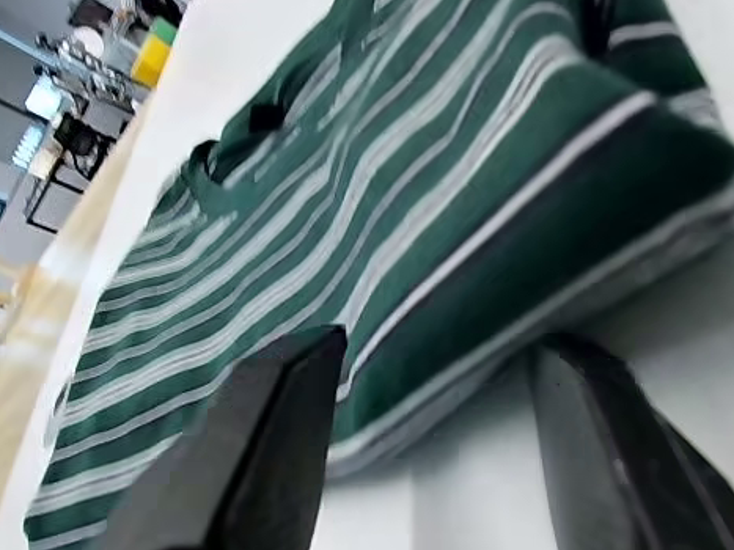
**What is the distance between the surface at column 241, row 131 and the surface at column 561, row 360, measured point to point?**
About 262mm

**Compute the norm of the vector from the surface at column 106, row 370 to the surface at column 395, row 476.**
About 219mm

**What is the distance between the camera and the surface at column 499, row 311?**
About 82mm

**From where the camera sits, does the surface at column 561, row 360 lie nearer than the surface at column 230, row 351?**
Yep

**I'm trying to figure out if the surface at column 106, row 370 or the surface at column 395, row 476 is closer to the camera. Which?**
The surface at column 395, row 476

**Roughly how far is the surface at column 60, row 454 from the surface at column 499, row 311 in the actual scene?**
About 262mm

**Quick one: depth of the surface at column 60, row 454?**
About 256mm

